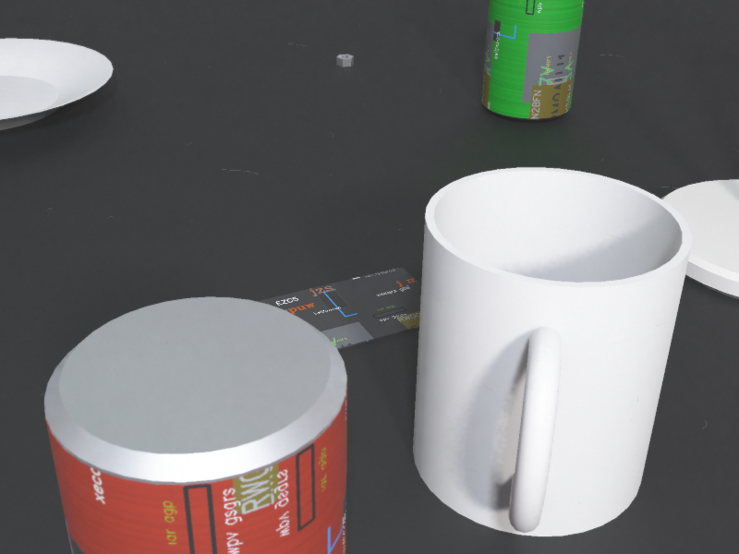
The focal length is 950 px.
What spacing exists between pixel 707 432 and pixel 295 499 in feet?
0.750

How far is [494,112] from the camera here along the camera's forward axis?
69.3 centimetres

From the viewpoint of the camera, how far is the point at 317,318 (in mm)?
457

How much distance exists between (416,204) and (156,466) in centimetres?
37.9

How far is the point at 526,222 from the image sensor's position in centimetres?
37.1

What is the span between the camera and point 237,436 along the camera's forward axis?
0.698 ft

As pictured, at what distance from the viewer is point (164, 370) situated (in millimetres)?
234

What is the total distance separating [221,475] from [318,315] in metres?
0.253

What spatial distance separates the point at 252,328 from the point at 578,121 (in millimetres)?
495

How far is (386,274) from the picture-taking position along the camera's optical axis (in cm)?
49.4

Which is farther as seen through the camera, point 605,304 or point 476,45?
point 476,45

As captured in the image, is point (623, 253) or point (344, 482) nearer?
point (344, 482)

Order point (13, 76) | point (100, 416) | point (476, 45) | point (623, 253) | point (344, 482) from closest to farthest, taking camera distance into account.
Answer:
point (100, 416) < point (344, 482) < point (623, 253) < point (13, 76) < point (476, 45)

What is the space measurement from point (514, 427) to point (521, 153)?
0.354 m

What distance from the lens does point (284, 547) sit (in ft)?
0.744

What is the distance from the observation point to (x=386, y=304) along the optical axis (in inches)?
18.46

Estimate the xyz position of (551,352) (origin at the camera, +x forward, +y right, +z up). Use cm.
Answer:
(28.0, 5.4, -2.2)

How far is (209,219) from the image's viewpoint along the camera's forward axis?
547 mm

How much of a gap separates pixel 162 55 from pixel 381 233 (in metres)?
0.369

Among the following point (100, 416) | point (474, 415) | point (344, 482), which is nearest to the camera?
point (100, 416)

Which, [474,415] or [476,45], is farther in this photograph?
[476,45]

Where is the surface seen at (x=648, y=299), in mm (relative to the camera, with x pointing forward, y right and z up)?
(296, 87, -7)

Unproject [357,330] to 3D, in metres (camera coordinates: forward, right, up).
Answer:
(0.448, -0.005, -0.025)
